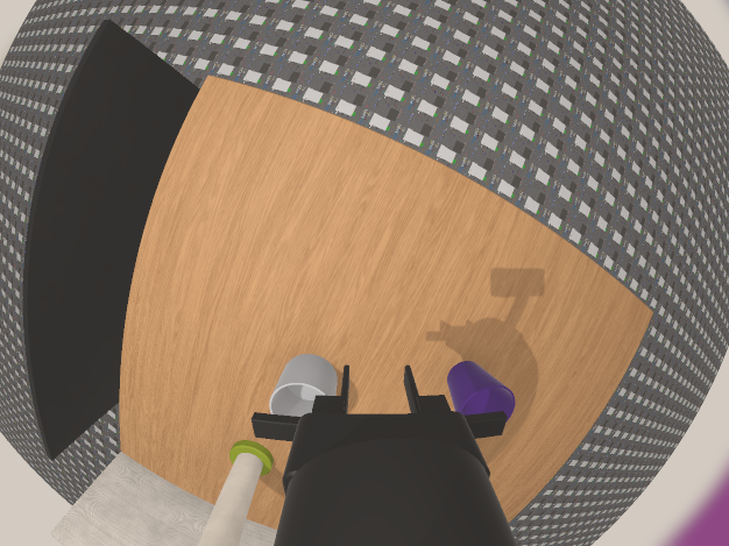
[request] What's the camera-distance offset of the mug at (303, 396) beyond the cup at (474, 381), in millimetres?
[reply] 81 mm
[request] How far is the spot at (471, 110) from me, looking through this camera, in millimetres?
[reply] 1247 mm
[request] What depth does the camera see the spot at (174, 401) at, in millimetres?
[reply] 485 mm
[request] Which of these is closer to the viewer: the spot at (277, 77) or the spot at (119, 292)?
[reply] the spot at (119, 292)
[request] distance from camera to the spot at (90, 278), in millimetres?
[reply] 444 mm
[request] Estimate the real-world distance between the mug at (303, 396) and the cup at (474, 381). I need it in millimetres.
[reply] 281 mm
[request] Camera-to-spot at (377, 228) range, in millimetres?
[reply] 442 mm
[request] The spot at (174, 401) and the spot at (277, 77): distance, in millimetres?
[reply] 1390 mm
